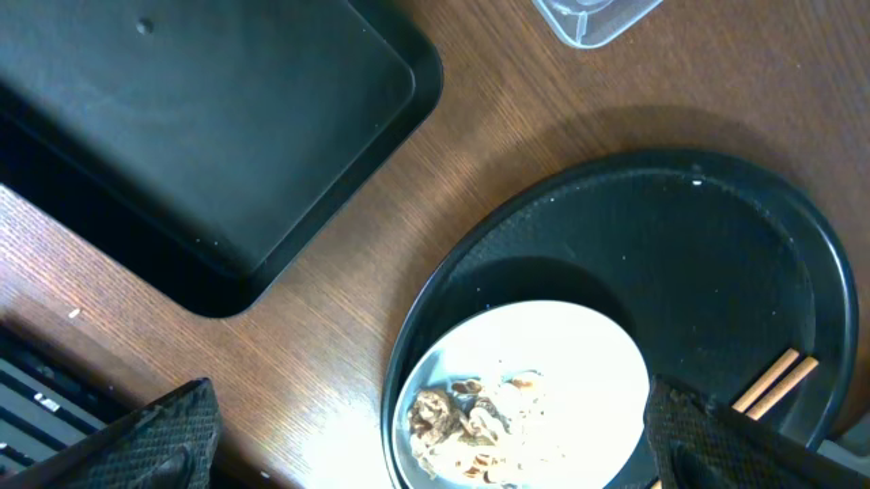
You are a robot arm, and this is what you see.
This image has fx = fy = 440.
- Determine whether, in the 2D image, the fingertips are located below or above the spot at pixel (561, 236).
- The fingertips appear below the spot at pixel (561, 236) in the 2D image.
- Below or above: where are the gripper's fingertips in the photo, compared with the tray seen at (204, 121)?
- The gripper's fingertips appear below the tray seen at (204, 121) in the photo.
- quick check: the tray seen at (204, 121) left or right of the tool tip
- I'm going with left.
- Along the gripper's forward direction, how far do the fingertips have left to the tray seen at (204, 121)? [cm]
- About 17.7 centimeters along the axis.
